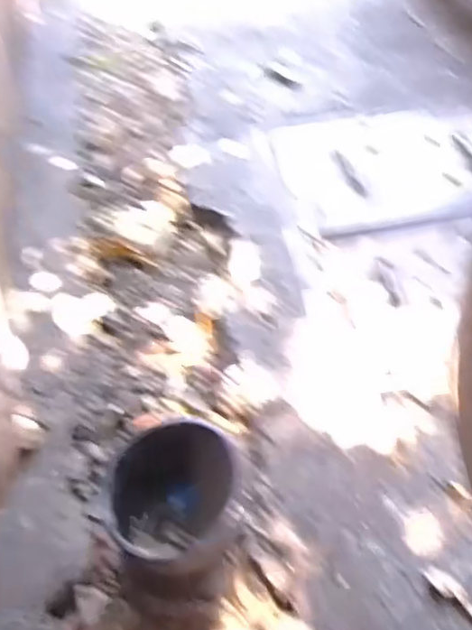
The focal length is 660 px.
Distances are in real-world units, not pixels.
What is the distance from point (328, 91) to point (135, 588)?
1648 mm

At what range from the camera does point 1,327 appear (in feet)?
5.040

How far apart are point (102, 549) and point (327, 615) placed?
45.8 centimetres

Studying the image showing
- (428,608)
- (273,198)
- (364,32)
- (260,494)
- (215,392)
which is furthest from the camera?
(364,32)

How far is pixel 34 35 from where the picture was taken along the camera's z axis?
2362mm

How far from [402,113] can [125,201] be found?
0.977 meters

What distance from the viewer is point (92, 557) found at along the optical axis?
1371 millimetres

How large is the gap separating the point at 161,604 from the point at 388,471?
1.721 feet

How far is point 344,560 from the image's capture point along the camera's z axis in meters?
1.326

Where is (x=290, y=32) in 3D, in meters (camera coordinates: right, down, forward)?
(0.208, -1.088, 2.448)

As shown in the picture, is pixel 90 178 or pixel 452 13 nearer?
pixel 90 178

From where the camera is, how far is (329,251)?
72.08 inches

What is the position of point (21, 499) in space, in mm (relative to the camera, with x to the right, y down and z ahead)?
(-430, 367, 1393)

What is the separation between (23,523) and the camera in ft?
4.505

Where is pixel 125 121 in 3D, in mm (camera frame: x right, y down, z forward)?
(-376, -662, 2219)

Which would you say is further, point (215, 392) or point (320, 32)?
point (320, 32)

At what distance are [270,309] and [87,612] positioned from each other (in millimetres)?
789

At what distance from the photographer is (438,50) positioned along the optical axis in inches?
91.03

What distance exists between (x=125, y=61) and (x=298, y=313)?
51.40 inches

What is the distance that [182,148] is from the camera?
213.2 cm

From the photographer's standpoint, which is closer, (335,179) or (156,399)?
(156,399)

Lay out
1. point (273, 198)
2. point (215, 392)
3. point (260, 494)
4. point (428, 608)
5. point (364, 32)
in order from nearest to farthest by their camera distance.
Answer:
point (428, 608), point (260, 494), point (215, 392), point (273, 198), point (364, 32)

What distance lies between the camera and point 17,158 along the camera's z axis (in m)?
1.948
